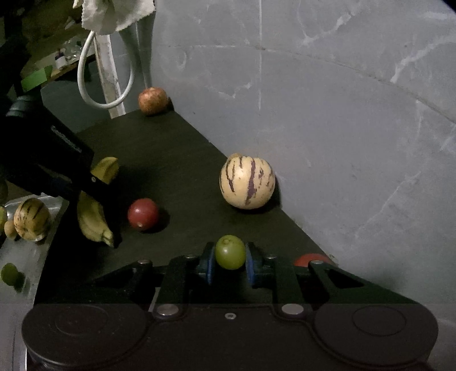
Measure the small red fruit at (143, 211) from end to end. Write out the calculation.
Real size ≈ 3.0 cm
Endpoints: (143, 198), (143, 231)
Size in pixels = 231 - 198 = 33 px
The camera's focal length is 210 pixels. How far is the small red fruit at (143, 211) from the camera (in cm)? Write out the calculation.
Distance = focal length × real size / size in pixels = 210 × 3.0 / 33 = 19.1 cm
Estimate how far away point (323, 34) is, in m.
0.09
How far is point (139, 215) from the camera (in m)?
0.18
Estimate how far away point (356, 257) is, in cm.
14.4
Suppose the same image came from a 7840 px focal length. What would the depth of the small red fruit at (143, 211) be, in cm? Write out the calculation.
Distance = focal length × real size / size in pixels = 7840 × 3.0 / 33 = 712.7 cm
